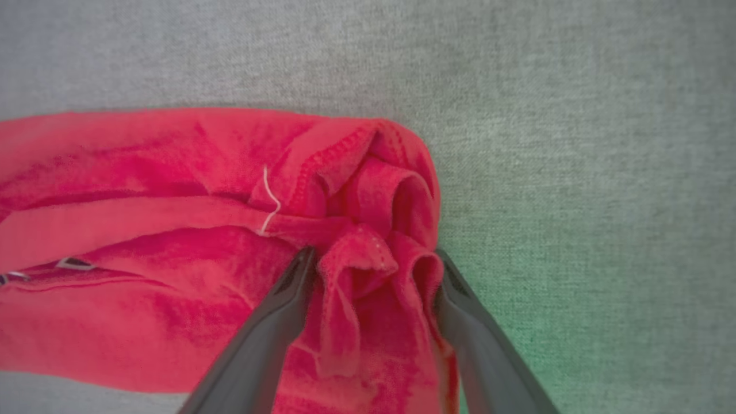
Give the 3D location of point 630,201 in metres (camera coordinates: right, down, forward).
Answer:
(0.082, -0.001, 0.086)

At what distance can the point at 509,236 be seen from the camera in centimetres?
9.4

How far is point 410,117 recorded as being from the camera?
0.098 m

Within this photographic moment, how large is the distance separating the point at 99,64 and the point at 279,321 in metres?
0.148

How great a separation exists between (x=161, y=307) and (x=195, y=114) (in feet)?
0.260

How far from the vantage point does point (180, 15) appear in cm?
11.5

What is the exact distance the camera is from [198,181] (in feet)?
0.360

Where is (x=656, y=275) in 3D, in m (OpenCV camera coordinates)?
(0.091, 0.022, 0.085)

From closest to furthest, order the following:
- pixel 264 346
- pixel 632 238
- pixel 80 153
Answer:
pixel 264 346 → pixel 632 238 → pixel 80 153

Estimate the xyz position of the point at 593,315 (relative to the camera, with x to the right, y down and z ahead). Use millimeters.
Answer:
(73, 36, 90)

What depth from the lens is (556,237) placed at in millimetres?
91

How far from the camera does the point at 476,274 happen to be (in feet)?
0.317

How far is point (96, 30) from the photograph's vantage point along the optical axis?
126 millimetres

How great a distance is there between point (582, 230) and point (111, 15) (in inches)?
8.33

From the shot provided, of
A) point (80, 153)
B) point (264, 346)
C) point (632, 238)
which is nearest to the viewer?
point (264, 346)

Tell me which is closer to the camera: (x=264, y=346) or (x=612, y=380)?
(x=264, y=346)

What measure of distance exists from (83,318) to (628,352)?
219mm

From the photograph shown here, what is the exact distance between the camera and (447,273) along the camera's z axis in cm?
8.8

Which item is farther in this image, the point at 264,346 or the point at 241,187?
the point at 241,187

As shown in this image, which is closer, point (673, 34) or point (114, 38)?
point (673, 34)

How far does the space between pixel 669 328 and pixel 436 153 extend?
9.2 centimetres

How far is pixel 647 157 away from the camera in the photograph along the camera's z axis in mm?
84

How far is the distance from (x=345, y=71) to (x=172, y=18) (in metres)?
0.081
